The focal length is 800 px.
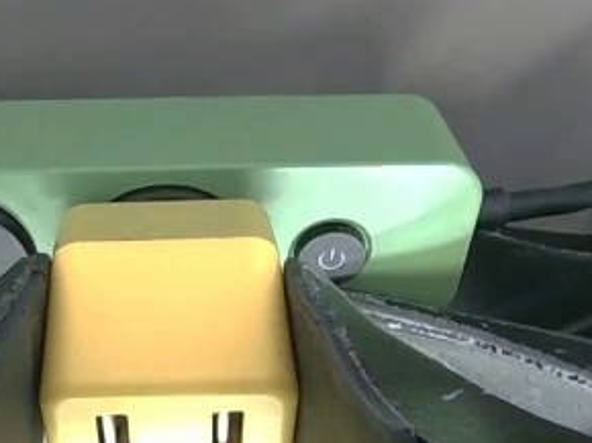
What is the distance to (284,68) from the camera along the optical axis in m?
0.22

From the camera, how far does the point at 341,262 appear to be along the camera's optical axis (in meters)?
0.17

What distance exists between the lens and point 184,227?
0.469 feet

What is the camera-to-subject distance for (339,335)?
0.11 metres

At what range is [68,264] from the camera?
0.438ft

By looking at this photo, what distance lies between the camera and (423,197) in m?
0.17

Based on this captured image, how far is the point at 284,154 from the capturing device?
0.16 metres

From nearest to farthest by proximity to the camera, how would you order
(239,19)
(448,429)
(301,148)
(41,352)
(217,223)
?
(448,429), (41,352), (217,223), (301,148), (239,19)

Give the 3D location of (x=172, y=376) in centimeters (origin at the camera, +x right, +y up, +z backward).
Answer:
(-1.9, -2.4, -12.2)

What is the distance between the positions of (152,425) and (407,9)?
14.0cm

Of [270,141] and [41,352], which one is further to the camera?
[270,141]

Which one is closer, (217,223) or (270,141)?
(217,223)

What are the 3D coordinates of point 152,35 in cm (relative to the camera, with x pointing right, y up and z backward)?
(-3.7, 4.7, -19.9)

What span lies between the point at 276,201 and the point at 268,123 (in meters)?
0.02

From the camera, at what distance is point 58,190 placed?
152 mm

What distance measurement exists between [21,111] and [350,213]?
0.07m
